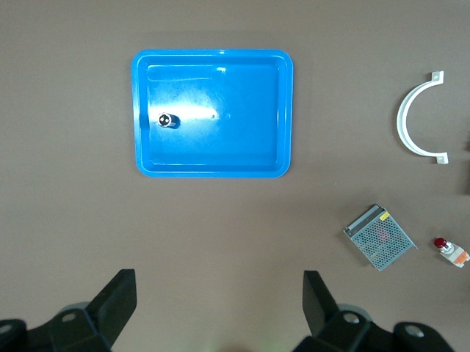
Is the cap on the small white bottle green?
No, the small bottle's cap is red.
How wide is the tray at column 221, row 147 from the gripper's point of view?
about 13 inches
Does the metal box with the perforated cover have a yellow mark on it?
Yes, near one corner
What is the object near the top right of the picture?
A white C-shaped handle
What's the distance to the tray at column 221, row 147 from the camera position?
about 25 inches
